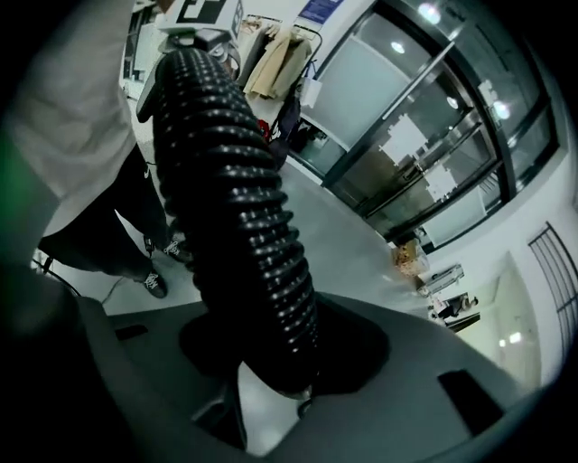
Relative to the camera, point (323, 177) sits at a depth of 207.2 centimetres.
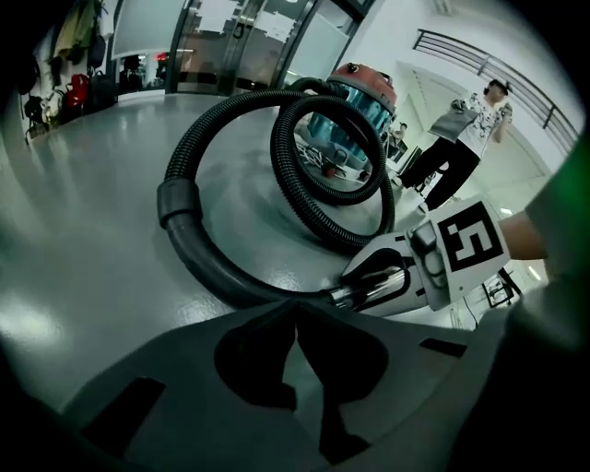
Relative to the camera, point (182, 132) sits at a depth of 37.5 centimetres.
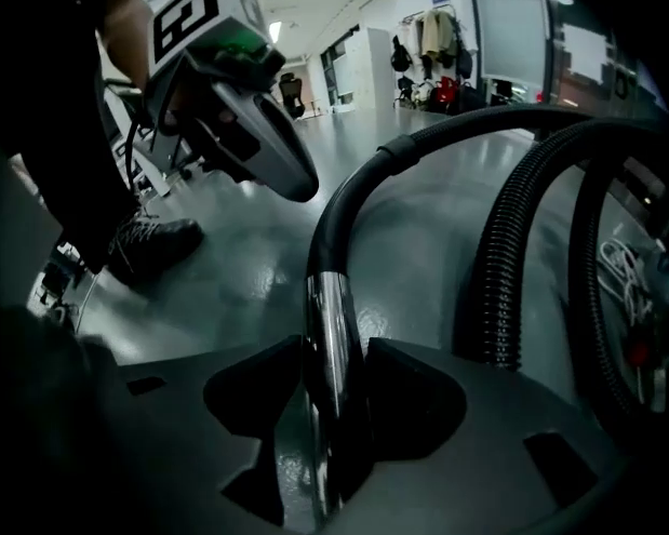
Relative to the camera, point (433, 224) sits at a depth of 21.0 centimetres.
